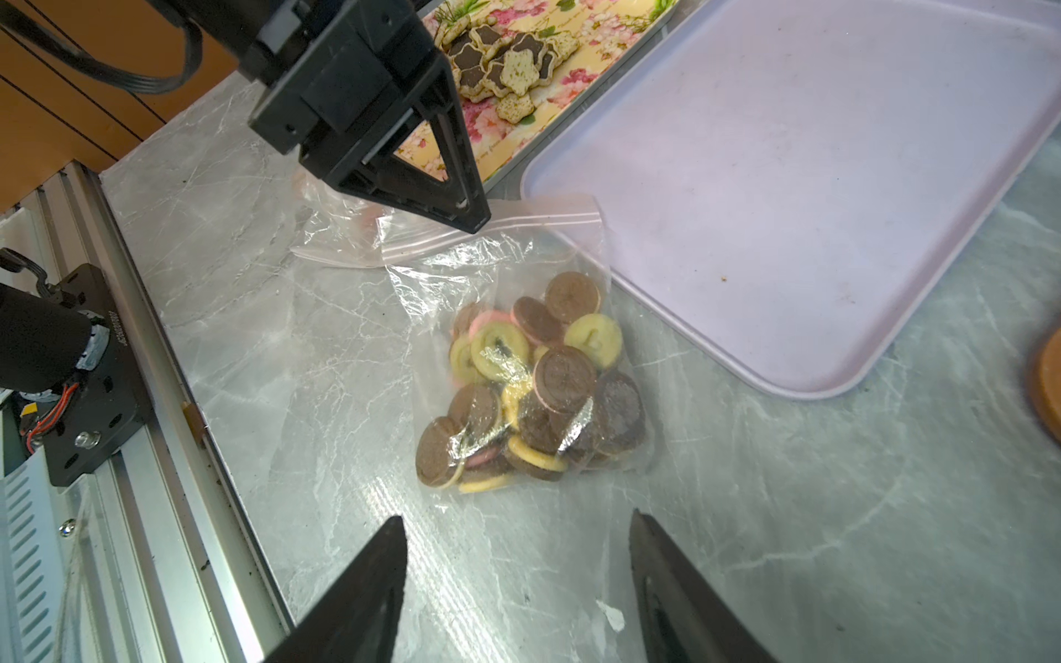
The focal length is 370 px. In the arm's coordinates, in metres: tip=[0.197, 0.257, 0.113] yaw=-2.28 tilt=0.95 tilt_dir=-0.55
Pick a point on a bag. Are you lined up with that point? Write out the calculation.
Bag: at (528, 404)
Spot straight below the gripper: (565, 531)
Offset right in the picture ≈ -0.012 m
Offset up in the picture ≈ 0.052 m
Picture right, in the arm's axes = (cos(yaw), sin(yaw)) = (cos(-2.28), sin(-2.28)) = (-0.651, -0.759)
Picture up, in the arm's axes = (-sin(yaw), cos(yaw)) = (0.759, -0.651)
Move = offset right × picture right + offset up × picture up = -0.012 × (-0.651, -0.759) + 0.052 × (0.759, -0.651) = (0.047, -0.025) m
Target = tip + move = (0.197, 0.257) + (0.047, -0.025) = (0.244, 0.232) m
Distance to move = √(0.047² + (-0.025)²) = 0.053 m
Lined up (within 0.02 m)? 0.053 ≥ 0.02, so no
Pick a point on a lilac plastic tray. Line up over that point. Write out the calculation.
Lilac plastic tray: at (804, 150)
Spot straight below the gripper: (565, 531)
Offset right in the picture ≈ 0.164 m
Offset up in the picture ≈ 0.205 m
Picture right, in the arm's axes = (cos(yaw), sin(yaw)) = (cos(-2.28), sin(-2.28)) = (-0.651, -0.759)
Picture up, in the arm's axes = (-sin(yaw), cos(yaw)) = (0.759, -0.651)
Move = offset right × picture right + offset up × picture up = 0.164 × (-0.651, -0.759) + 0.205 × (0.759, -0.651) = (0.049, -0.258) m
Target = tip + move = (0.197, 0.257) + (0.049, -0.258) = (0.246, -0.001) m
Distance to move = √(0.049² + (-0.258)²) = 0.263 m
Already lined up (within 0.02 m)? 0.263 ≥ 0.02, so no
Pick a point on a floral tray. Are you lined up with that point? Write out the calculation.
Floral tray: at (609, 26)
Spot straight below the gripper: (565, 531)
Offset right in the picture ≈ 0.058 m
Offset up in the picture ≈ 0.374 m
Picture right, in the arm's axes = (cos(yaw), sin(yaw)) = (cos(-2.28), sin(-2.28)) = (-0.651, -0.759)
Picture up, in the arm's axes = (-sin(yaw), cos(yaw)) = (0.759, -0.651)
Move = offset right × picture right + offset up × picture up = 0.058 × (-0.651, -0.759) + 0.374 × (0.759, -0.651) = (0.246, -0.287) m
Target = tip + move = (0.197, 0.257) + (0.246, -0.287) = (0.443, -0.030) m
Distance to move = √(0.246² + (-0.287)²) = 0.378 m
Lined up (within 0.02 m)? 0.378 ≥ 0.02, so no
